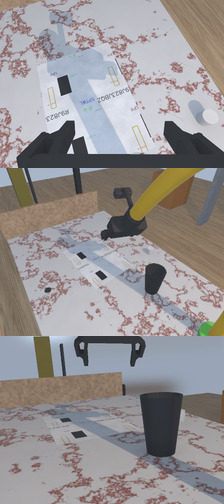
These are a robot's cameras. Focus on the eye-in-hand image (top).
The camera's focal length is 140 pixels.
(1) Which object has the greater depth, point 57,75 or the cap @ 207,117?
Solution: Point 57,75
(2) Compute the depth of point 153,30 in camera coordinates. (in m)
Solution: 0.416 m
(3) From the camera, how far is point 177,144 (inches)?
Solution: 4.9 in
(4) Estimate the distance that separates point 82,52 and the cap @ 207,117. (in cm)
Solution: 33.7 cm
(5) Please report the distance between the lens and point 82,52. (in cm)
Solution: 39.9 cm
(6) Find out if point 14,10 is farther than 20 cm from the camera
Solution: Yes
